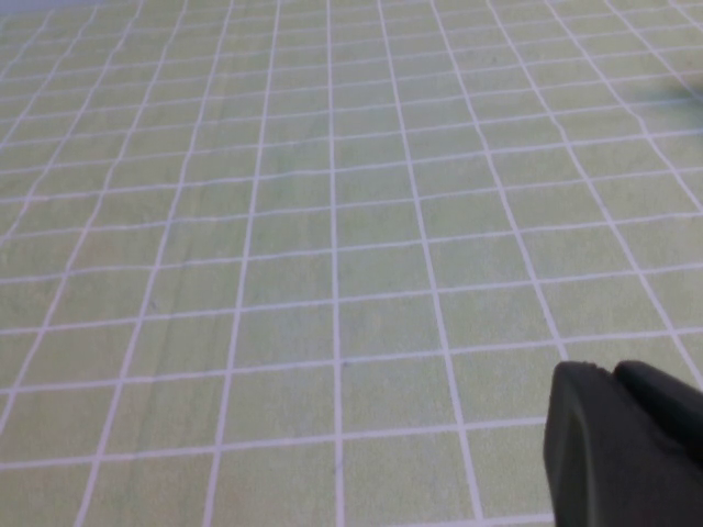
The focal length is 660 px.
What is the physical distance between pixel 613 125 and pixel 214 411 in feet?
1.047

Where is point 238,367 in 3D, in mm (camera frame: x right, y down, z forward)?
(-51, 41, 310)

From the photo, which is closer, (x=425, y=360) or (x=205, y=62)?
(x=425, y=360)

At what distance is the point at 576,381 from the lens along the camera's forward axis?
104 mm

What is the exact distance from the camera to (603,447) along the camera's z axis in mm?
85

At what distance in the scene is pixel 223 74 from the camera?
1.792 feet

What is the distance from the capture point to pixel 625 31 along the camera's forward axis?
0.549 meters

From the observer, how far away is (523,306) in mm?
325

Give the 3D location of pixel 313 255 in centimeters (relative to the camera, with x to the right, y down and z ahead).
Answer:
(-1.9, -1.3, 36.6)

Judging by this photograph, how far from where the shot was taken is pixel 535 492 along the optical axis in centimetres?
25.2

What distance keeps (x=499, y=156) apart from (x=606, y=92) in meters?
0.113

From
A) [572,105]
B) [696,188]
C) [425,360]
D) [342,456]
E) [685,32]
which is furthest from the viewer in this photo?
[685,32]

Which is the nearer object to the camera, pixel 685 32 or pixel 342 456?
pixel 342 456

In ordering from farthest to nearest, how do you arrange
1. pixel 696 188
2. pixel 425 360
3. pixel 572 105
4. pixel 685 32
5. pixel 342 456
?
pixel 685 32, pixel 572 105, pixel 696 188, pixel 425 360, pixel 342 456

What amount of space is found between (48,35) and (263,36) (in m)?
0.211

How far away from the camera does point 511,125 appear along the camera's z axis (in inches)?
17.81

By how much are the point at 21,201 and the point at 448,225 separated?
0.882 feet

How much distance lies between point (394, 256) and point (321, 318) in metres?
0.059

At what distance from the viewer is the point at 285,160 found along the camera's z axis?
0.440 m

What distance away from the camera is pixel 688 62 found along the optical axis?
502 mm

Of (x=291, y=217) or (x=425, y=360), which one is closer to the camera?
(x=425, y=360)

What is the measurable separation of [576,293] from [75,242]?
279 mm

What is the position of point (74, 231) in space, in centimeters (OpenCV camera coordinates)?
(-16.2, -2.8, 39.9)
